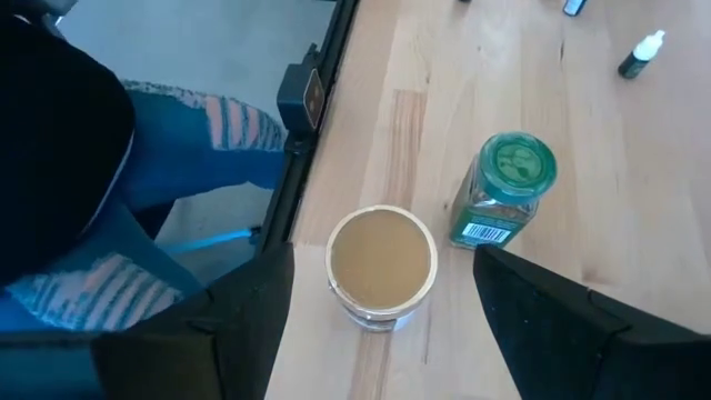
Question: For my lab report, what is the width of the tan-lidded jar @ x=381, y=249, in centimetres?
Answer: 5.7cm

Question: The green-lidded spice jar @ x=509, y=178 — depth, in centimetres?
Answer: 20.5cm

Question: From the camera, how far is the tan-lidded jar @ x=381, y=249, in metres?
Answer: 0.190m

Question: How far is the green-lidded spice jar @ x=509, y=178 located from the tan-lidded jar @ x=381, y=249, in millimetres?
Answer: 85mm

